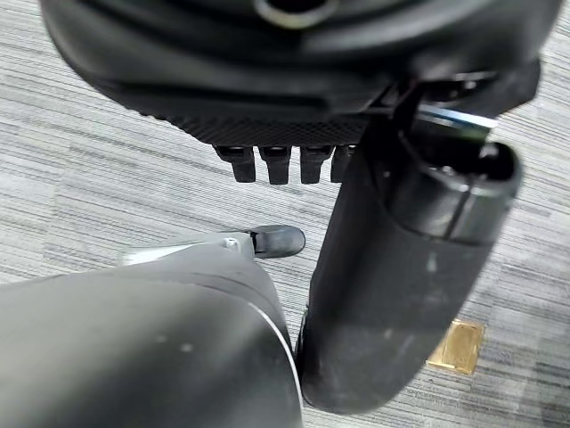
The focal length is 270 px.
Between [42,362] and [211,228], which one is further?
[211,228]

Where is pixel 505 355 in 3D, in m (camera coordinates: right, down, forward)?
(0.463, 0.295, 0.603)

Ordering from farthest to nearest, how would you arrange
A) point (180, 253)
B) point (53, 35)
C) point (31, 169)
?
point (31, 169), point (180, 253), point (53, 35)

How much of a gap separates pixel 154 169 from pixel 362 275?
0.59 m

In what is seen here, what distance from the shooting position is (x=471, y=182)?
46 mm

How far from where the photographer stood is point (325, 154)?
11.9 cm

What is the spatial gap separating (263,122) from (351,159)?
1.00 inches

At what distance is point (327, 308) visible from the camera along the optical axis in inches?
2.83

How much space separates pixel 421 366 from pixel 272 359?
0.165 ft

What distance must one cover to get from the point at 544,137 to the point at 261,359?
80.8 cm

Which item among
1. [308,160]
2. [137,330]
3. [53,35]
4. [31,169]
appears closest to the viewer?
[53,35]

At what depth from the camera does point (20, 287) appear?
92 mm

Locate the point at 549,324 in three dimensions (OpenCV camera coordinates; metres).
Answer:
(0.571, 0.229, 0.610)

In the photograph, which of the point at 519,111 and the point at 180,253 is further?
the point at 519,111

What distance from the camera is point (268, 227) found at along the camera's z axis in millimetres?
562

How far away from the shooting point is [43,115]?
53.5 centimetres

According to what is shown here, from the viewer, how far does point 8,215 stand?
530 mm

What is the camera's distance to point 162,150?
0.55 m

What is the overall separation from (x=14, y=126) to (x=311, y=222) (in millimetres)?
631

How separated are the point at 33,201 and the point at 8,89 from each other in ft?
0.76

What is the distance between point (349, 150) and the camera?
11.1 centimetres

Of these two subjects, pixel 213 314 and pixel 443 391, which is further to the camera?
pixel 443 391

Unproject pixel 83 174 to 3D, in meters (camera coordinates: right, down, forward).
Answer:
(-0.435, -0.099, 0.542)
